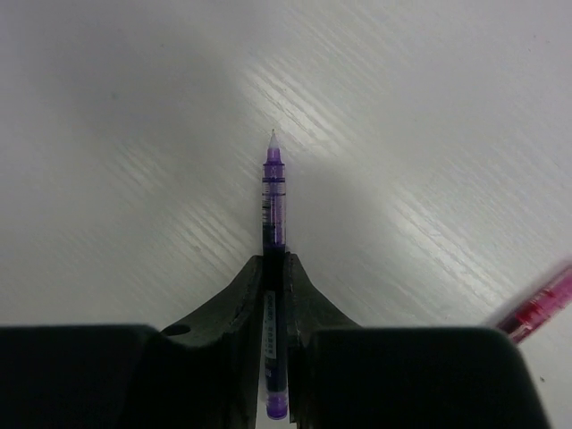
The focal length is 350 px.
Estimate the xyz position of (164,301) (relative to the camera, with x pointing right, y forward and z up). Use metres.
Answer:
(-0.054, 0.155, -0.037)

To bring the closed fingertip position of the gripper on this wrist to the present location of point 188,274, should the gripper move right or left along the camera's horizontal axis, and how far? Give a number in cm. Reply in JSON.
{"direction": "left", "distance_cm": 3.8}

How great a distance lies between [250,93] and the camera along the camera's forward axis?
144 millimetres

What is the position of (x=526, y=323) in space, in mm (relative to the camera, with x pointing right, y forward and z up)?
(101, 147, -45)

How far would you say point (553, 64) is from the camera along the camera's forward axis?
140 millimetres

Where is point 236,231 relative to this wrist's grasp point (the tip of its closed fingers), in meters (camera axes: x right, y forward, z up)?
(-0.017, 0.001, 0.013)

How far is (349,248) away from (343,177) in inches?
1.19

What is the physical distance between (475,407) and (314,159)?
122 millimetres

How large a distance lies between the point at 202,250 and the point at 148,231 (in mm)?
25

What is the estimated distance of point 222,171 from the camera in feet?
0.484

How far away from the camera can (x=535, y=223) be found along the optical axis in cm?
14.7

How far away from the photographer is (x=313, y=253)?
15.1cm

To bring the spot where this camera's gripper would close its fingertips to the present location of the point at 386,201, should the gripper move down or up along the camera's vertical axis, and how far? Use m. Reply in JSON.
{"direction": "up", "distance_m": 0.026}

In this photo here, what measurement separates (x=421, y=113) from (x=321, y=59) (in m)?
0.046

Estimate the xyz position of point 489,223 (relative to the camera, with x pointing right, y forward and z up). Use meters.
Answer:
(0.085, 0.147, -0.003)

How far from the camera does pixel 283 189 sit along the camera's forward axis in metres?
0.147

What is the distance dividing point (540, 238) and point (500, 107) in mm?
57

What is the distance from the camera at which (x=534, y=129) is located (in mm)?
143

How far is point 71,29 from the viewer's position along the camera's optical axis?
0.142 m

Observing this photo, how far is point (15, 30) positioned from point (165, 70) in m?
0.063

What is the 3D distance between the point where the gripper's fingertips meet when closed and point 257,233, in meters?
0.014

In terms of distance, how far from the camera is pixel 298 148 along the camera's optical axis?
14.6 cm
